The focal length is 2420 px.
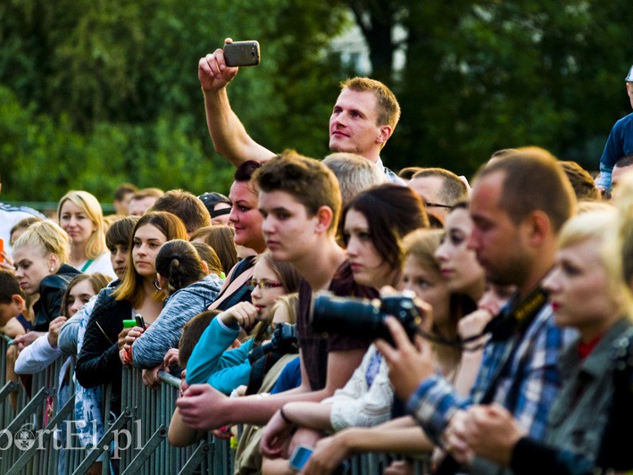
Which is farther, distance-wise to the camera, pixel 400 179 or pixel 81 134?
pixel 81 134

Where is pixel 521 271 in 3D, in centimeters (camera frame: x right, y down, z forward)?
(55, 9, 646)

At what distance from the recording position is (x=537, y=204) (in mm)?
6470

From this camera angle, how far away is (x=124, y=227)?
46.9 ft

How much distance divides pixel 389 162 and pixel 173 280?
45.2 metres

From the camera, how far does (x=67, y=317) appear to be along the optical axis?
50.8 ft

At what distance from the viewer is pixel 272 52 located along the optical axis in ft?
161

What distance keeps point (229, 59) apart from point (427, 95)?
4344 cm

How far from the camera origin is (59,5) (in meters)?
44.3

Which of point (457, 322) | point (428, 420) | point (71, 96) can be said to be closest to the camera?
point (428, 420)

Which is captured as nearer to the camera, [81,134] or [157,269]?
[157,269]

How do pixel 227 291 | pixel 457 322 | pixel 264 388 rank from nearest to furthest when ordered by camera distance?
pixel 457 322 < pixel 264 388 < pixel 227 291

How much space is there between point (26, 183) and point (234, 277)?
1243 inches

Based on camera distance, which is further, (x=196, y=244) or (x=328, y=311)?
(x=196, y=244)

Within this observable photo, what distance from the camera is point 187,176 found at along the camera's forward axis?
4476 cm

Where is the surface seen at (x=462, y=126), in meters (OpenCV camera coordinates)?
(3.39, -2.59, 56.22)

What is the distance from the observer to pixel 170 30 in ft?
155

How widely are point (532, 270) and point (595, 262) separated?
52 centimetres

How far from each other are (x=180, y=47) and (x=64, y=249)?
30390 millimetres

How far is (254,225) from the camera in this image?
11837 mm

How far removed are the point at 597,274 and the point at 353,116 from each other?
6.73 metres

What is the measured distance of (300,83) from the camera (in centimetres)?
5632

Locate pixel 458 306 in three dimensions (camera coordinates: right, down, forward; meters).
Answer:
(0.45, 0.22, 7.62)
